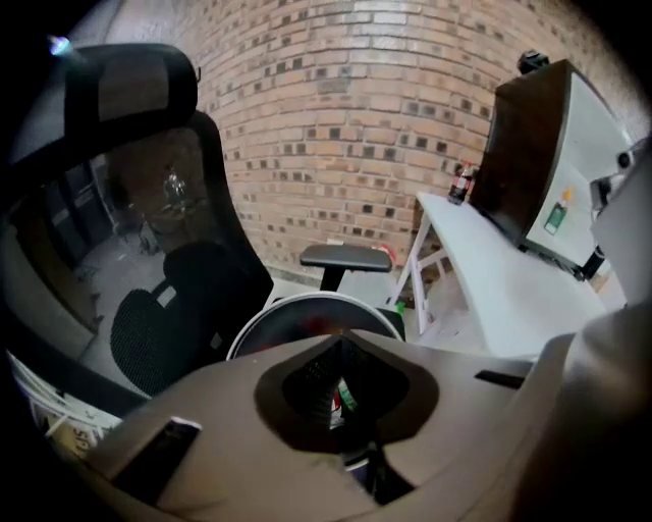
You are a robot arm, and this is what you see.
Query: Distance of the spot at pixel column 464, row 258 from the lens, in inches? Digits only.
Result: 9
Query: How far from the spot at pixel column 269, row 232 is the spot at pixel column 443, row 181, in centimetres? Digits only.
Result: 92
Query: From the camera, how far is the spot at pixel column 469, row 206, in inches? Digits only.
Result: 18
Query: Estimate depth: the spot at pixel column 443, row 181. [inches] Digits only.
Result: 19
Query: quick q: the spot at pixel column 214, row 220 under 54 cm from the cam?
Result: Yes.
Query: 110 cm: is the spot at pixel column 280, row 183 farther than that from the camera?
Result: No.
